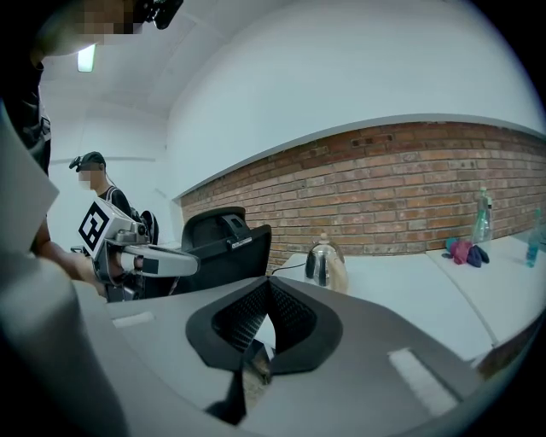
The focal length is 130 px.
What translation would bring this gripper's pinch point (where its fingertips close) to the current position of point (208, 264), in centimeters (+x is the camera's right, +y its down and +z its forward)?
(-19.8, 11.5, 28.5)

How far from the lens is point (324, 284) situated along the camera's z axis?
38.0 cm

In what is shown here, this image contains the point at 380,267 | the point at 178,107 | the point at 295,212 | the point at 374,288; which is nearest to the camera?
the point at 374,288

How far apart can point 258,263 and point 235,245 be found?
258 millimetres

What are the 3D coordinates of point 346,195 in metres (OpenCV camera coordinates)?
(0.424, -0.098, 0.658)

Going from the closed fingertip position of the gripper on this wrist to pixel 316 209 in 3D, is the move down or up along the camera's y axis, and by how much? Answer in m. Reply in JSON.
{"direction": "up", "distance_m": 0.077}

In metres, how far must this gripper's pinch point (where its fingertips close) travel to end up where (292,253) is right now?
0.83

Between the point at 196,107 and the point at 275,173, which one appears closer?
the point at 275,173

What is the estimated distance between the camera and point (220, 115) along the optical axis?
94.2 cm

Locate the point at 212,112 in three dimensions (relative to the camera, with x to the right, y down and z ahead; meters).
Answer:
(-0.564, -0.980, 1.006)

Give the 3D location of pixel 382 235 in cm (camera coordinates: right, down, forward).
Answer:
(60.6, 12.2, 56.8)

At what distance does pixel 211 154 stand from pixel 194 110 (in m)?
0.86

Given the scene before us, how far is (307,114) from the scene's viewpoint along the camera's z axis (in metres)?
0.58

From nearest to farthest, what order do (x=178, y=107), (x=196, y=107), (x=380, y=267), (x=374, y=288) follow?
(x=374, y=288)
(x=380, y=267)
(x=196, y=107)
(x=178, y=107)

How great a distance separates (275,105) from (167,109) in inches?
106.95

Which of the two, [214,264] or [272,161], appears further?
[272,161]

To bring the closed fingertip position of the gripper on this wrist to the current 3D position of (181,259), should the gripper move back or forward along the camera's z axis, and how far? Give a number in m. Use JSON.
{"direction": "forward", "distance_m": 0.043}

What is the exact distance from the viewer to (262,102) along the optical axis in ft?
2.33

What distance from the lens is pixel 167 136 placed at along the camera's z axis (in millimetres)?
1796

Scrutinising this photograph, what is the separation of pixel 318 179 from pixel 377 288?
0.62 m

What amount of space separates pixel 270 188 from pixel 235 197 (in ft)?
1.22

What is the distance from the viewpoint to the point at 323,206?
73.7cm

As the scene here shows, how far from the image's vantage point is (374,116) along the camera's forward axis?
41.3 cm

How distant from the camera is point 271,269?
100.5cm

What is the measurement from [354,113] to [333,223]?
59.0 centimetres

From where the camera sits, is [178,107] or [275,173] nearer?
[275,173]

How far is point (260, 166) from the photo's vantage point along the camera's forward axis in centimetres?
94.8
